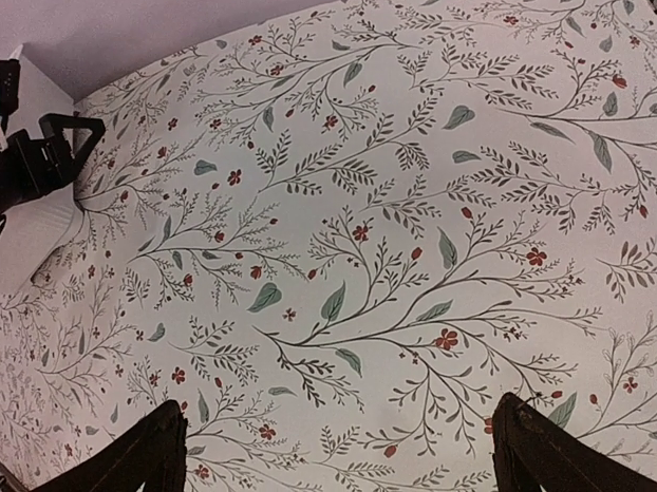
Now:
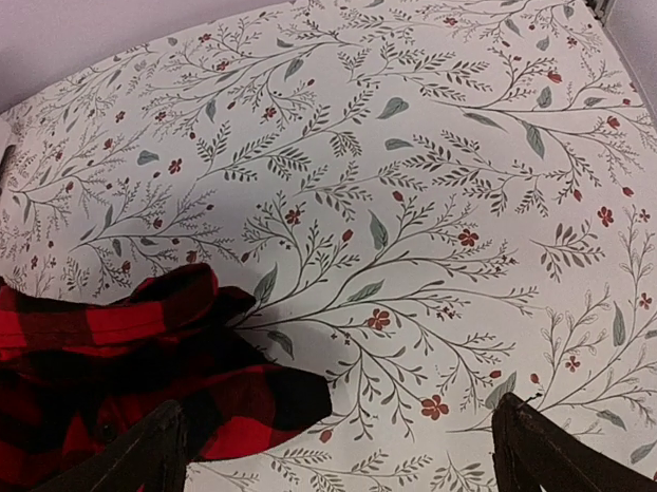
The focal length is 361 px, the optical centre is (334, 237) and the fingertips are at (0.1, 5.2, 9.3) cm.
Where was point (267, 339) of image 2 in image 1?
[335, 357]
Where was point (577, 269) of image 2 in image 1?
[640, 289]
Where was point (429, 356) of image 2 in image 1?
[494, 376]
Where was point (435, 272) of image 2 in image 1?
[503, 292]
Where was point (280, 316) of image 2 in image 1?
[349, 334]
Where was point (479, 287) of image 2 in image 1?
[545, 308]
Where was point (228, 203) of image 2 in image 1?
[292, 217]
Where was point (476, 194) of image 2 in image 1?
[545, 211]
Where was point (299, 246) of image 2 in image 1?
[367, 264]
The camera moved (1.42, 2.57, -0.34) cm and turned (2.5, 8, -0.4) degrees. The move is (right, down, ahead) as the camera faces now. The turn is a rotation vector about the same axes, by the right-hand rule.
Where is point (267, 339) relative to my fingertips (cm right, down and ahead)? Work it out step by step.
In image 1: (335, 357)
Lens distortion: small
With the camera's turn undone = (335, 357) rotated by (-2.5, -8, 0.4) degrees = (283, 376)
Parallax in y = 376 - 339 = 37 px
Pixels from centre = 376 - 237 = 139 px
Depth = (focal length · move down - pixels from centre · move ahead) / parallax = (361 · 2.57 - 139 · (-0.34)) / 37 = (927.77 - (-47.26)) / 37 = 975.03 / 37 = 26.4 cm
Right of the camera ≈ -5.1 cm
Down from the camera ≈ 7.8 cm
From the fingertips = (right, down, depth) - fingertips = (-5.1, 7.8, 26.4) - (0.1, 5.2, 9.3) = (-5.2, 2.6, 17.1) cm
Between the fingers? no
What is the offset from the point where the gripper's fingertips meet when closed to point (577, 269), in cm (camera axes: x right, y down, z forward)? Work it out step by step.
In image 1: (640, 289)
Lens distortion: too large to triangulate
Depth ≈ 23.5 cm
Right of the camera ≈ 18.8 cm
Down from the camera ≈ 2.5 cm
From the fingertips = (right, down, depth) - fingertips = (18.8, 2.5, 23.5) - (0.1, 5.2, 9.3) = (18.7, -2.7, 14.2) cm
Between the fingers? no
